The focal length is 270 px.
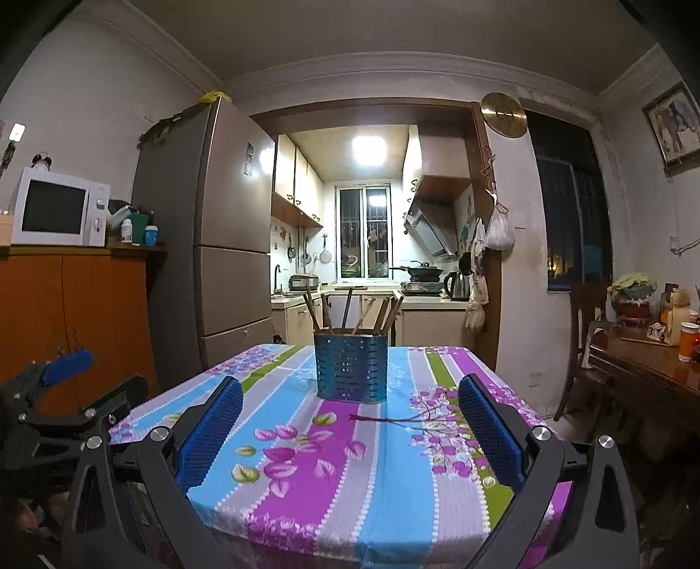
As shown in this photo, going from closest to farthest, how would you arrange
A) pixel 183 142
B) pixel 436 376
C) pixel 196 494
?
pixel 196 494 < pixel 436 376 < pixel 183 142

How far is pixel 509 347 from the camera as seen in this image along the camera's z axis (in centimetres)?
138.6

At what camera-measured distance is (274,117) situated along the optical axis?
57.90 inches

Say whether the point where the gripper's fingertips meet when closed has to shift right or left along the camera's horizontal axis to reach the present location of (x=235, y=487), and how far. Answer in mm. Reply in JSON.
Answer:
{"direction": "left", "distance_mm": 138}

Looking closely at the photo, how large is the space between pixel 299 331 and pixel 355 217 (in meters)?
2.163

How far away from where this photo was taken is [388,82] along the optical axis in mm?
1346

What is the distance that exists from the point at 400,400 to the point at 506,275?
1218mm

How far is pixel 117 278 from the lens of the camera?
28.00 inches

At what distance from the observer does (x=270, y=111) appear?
4.820ft

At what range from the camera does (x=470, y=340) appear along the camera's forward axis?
1683mm

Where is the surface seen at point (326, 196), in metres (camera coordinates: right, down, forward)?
(-0.309, -1.426, 3.596)

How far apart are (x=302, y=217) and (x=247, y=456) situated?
9.484 feet

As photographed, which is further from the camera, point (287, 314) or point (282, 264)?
point (282, 264)

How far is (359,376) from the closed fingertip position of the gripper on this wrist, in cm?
39.4

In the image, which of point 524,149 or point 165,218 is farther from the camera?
point 524,149

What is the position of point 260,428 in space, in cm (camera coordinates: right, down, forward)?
(-14.7, 21.8, 39.9)

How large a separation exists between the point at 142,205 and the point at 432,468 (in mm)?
1379

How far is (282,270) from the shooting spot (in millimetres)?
3154

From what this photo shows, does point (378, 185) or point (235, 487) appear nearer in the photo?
point (235, 487)

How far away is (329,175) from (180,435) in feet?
12.070

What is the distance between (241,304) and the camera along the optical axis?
115.8 centimetres

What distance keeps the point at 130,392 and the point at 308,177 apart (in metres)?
3.046

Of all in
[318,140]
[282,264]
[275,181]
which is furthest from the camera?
[282,264]

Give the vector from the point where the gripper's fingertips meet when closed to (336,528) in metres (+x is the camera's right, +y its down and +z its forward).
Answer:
(-0.014, 0.194, 0.068)

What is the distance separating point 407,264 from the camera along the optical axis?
3532 millimetres

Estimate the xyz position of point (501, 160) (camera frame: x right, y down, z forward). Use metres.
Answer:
(0.935, -0.843, 1.304)

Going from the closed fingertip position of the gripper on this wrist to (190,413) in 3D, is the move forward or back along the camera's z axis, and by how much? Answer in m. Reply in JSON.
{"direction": "back", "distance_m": 0.050}
